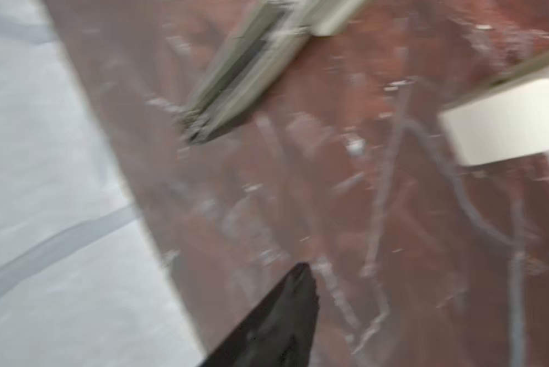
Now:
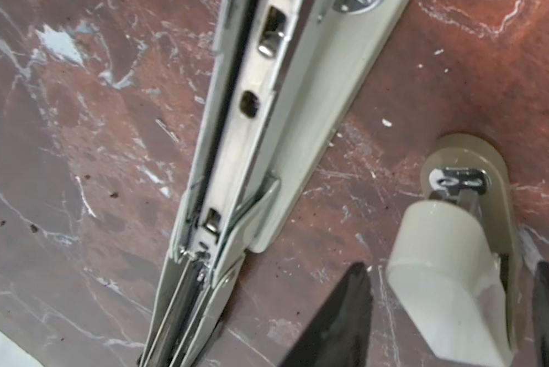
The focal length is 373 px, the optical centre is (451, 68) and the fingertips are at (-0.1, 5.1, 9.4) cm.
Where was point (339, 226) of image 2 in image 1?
[390, 36]
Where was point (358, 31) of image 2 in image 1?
out of view
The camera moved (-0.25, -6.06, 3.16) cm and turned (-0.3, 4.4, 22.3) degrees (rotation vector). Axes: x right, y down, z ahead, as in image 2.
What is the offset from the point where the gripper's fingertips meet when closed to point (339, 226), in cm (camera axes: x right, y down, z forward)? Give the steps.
Match in image 1: (390, 36)
Lens distortion: small, but non-square pixels can throw off triangulation
Estimated depth: about 15.1 cm
Right of the camera: about -4.5 cm
Down from the camera: about 6.0 cm
From the fingertips = (right, down, depth) - fingertips = (-4.5, 6.0, 15.1) - (-0.1, 5.1, 9.4) = (-4.4, 0.9, 5.7) cm
Between the fingers? no
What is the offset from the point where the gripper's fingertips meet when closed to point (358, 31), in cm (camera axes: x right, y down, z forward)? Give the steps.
Match in image 1: out of view, so can't triangulate
Estimated depth: about 10.2 cm
Right of the camera = (x - centre x) * depth / focal length = (358 - 451) * 10.2 / 373 = -2.5 cm
Down from the camera = (y - centre y) * depth / focal length = (31 - 68) * 10.2 / 373 = -1.0 cm
From the fingertips = (right, down, depth) - fingertips = (-2.5, -1.0, 10.2) - (-0.1, 5.1, 9.4) = (-2.4, -6.1, 0.8) cm
Between the fingers? no
